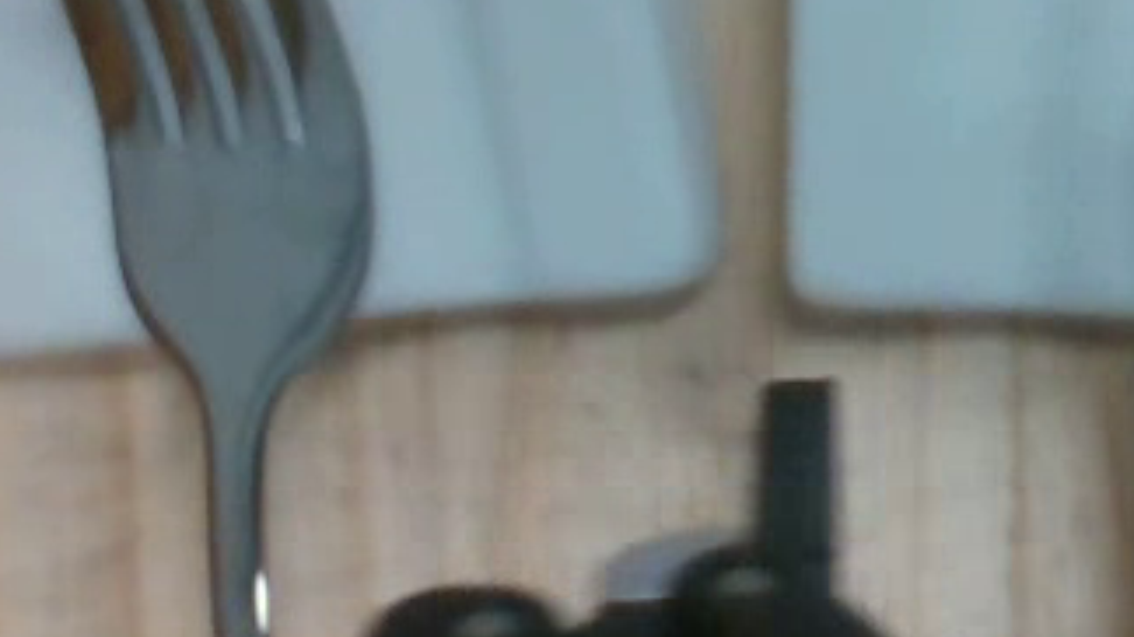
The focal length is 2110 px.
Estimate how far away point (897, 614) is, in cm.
23.1
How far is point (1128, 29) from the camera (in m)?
0.208
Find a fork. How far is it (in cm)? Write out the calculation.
Location: (225, 96)
Edges: (119, 258), (370, 196)
Size in pixels = sqrt((370 - 119)^2 + (258 - 196)^2) = 259 px
Real size ≈ 2.7 cm
Distance from the camera = focal length * real size / size in pixels = 2110 * 2.7 / 259 = 22.0 cm
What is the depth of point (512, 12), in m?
0.216
